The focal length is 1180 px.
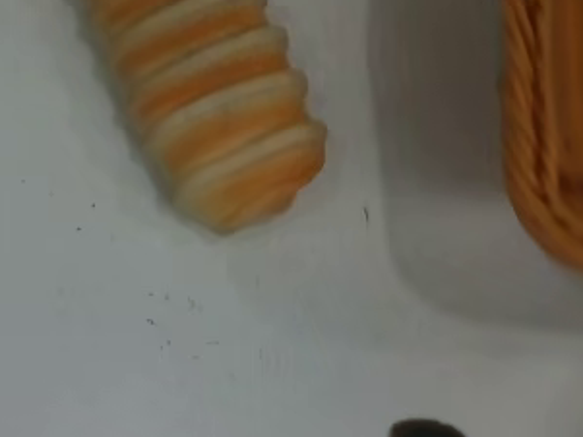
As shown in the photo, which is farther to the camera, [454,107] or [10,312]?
[454,107]

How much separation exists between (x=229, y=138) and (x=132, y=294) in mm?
68

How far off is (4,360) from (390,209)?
0.155 metres

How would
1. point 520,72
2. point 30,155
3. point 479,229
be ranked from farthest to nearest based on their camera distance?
point 479,229 → point 30,155 → point 520,72

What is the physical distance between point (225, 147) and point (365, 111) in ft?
0.259

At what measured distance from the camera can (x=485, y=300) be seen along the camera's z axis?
45.5 centimetres

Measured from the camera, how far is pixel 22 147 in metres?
0.422

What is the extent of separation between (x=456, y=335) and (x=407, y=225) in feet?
0.147

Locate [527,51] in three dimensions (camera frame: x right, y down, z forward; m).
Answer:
(0.074, -0.053, 0.387)

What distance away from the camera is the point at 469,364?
0.447m

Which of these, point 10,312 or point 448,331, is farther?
point 448,331

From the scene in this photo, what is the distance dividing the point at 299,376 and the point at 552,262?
11.1 cm

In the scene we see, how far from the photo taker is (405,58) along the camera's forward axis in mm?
471

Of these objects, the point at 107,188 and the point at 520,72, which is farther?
the point at 107,188

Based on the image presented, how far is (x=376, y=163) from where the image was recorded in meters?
0.457

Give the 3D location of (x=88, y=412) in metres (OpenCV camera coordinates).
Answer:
(-0.070, 0.068, 0.405)

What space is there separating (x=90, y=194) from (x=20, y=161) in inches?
1.09

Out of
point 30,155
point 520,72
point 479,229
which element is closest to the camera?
point 520,72

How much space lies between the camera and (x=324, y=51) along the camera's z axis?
0.462 metres

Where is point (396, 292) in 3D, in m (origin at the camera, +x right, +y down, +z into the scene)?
(0.039, 0.028, 0.446)

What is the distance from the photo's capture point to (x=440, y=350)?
445 mm

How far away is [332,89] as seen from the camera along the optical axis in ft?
1.508

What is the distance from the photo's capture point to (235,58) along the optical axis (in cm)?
41.0
